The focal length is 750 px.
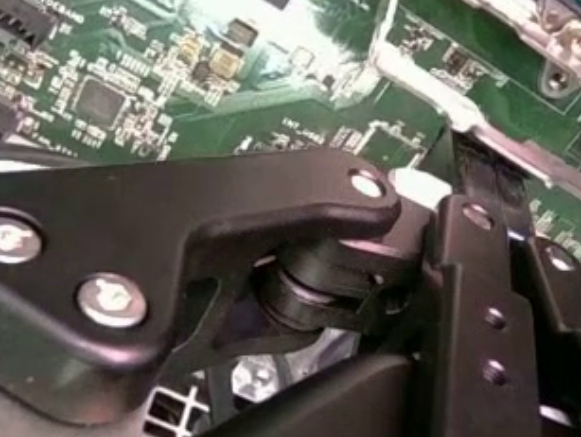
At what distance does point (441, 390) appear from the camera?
7.5 centimetres

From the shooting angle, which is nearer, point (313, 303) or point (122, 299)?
point (122, 299)

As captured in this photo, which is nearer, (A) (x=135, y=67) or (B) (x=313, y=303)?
(B) (x=313, y=303)

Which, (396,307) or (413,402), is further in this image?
(396,307)

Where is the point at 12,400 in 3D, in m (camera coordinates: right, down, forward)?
(-0.025, 0.017, 0.073)

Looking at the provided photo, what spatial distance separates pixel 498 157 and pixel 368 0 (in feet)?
0.203

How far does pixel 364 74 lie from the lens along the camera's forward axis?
0.658 feet

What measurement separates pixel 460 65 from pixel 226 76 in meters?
0.062

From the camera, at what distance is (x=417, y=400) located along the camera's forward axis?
0.080 m

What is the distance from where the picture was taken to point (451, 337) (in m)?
0.084

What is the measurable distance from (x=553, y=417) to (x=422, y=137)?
12.7 cm

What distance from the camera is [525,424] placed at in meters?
0.075

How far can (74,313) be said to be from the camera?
0.070 m

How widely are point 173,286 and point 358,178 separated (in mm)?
45

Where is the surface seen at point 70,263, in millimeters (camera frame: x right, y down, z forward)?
(-20, 4, 75)

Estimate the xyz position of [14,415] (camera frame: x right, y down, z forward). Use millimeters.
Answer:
(-25, 18, 72)

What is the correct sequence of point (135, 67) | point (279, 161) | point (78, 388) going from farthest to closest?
point (135, 67)
point (279, 161)
point (78, 388)

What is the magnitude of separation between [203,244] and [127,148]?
13.9 cm

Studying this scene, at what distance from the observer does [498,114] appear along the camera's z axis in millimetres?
201

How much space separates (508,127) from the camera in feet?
0.666

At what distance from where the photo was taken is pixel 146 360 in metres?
0.071

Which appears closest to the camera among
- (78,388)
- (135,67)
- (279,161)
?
(78,388)

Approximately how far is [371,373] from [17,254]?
38 millimetres
